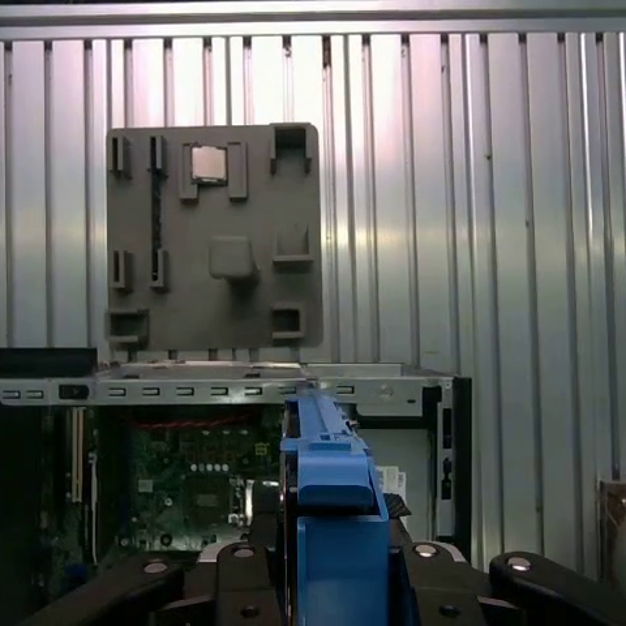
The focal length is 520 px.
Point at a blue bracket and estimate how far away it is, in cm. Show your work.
Location: (342, 524)
Opposite edges: (301, 513), (384, 504)
Size in pixels = √((384 − 301)² + (513 − 504)²) = 83 px
Real size ≈ 2.0 cm
Distance from the camera = focal length × real size / size in pixels = 520 × 2.0 / 83 = 12.5 cm
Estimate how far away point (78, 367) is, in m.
0.356
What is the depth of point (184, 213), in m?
0.504
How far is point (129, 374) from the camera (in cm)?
35.9
